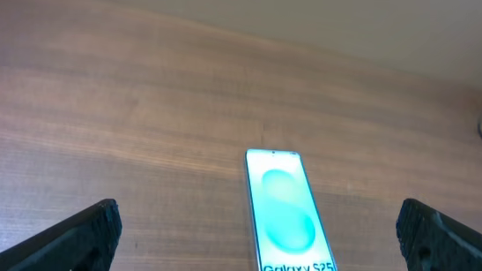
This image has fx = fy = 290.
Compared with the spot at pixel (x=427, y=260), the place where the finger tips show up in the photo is higher.
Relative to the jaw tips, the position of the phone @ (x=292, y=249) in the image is lower.
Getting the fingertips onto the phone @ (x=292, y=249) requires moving 2.9cm to the right, 14.9cm down and 10.4cm forward.
